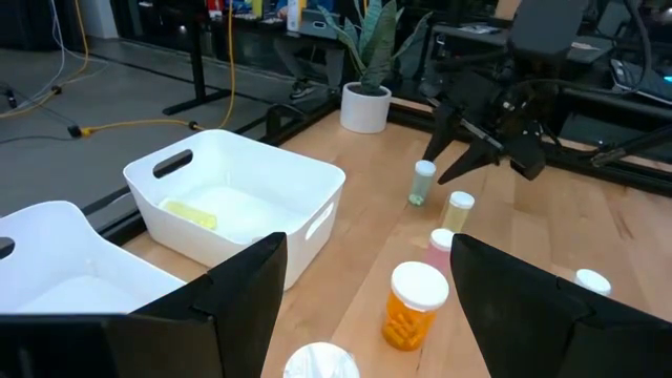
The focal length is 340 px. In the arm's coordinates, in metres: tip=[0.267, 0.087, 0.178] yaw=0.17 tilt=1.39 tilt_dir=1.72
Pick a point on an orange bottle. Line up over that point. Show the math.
Orange bottle: pixel (414, 305)
Where the gripper would land: below the image
Gap right in the image ≈ 0.062 m
Gap up in the image ≈ 0.091 m
Image right, in the arm's axes = (cos(yaw), sin(yaw)) = (cos(0.17), sin(0.17)) = (0.986, 0.169)
Image up, in the arm's axes = (-sin(yaw), cos(yaw)) = (-0.169, 0.986)
Move = gap right × image right + gap up × image up = 0.062 × (0.986, 0.169) + 0.091 × (-0.169, 0.986) = (0.046, 0.100) m
Target = tip + move = (0.267, 0.087) + (0.046, 0.100) = (0.313, 0.187) m
Length of the move = √(0.046² + 0.100²) = 0.110 m
Already lined up (within 0.02 m)? 0.110 ≥ 0.02, so no
